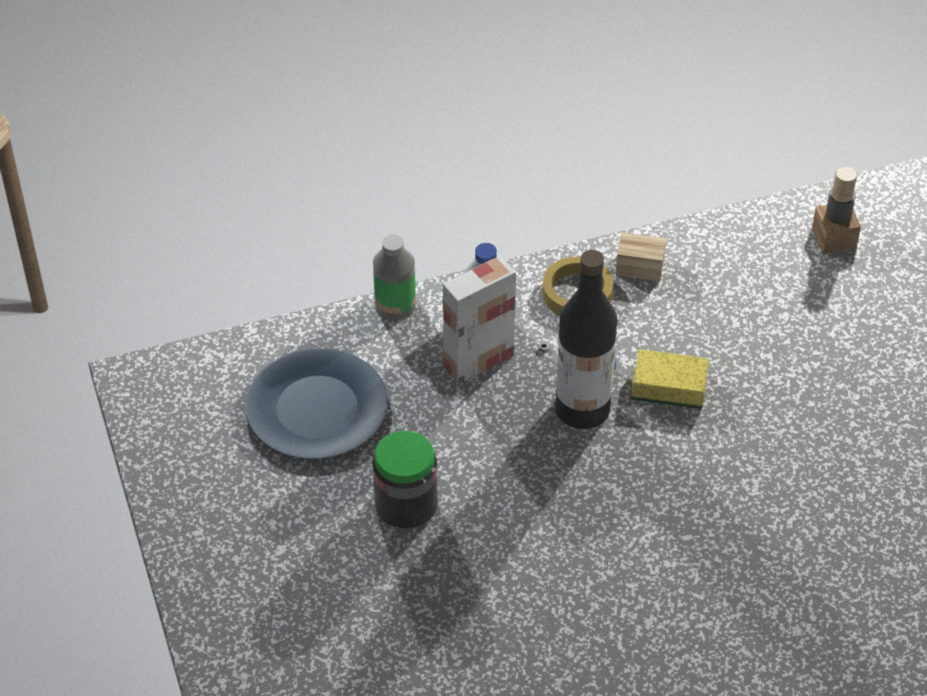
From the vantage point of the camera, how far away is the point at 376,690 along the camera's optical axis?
2640 millimetres

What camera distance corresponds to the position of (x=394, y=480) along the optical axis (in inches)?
107.22

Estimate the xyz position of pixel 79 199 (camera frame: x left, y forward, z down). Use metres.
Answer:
(0.738, 4.094, -0.286)

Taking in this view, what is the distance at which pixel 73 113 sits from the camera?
4250 mm

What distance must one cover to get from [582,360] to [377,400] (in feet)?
1.01

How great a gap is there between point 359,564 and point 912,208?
102.8 cm

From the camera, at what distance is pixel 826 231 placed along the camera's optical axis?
10.119 ft

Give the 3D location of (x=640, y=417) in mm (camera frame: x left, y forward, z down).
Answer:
(-243, 2920, 95)

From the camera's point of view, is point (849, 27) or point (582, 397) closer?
point (582, 397)

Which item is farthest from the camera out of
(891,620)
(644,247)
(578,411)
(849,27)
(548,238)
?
(849,27)

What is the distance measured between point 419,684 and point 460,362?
19.21 inches

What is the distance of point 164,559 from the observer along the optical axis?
2.77 meters

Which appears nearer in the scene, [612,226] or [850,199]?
[850,199]

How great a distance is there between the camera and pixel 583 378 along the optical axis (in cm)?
282.5

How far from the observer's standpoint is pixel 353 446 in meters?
2.87

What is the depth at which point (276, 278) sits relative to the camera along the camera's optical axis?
396.0 centimetres

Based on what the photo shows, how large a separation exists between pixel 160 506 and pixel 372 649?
36.4 centimetres

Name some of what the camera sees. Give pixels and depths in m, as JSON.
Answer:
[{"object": "sponge", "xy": [670, 379], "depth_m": 2.916}, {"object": "block", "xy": [835, 233], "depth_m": 3.087}]
